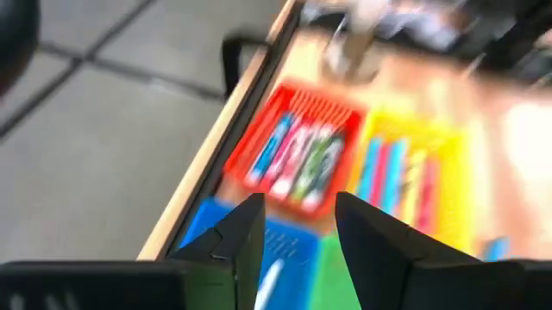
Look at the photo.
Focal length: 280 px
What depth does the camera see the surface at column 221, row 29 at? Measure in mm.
1934 millimeters
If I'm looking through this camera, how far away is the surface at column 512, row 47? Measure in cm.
43.9 centimeters
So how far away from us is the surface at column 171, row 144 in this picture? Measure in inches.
53.8 inches
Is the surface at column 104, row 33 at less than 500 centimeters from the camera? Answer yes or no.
yes
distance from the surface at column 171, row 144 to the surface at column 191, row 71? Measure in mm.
549 millimeters
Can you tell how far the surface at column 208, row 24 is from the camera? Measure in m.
1.964 meters
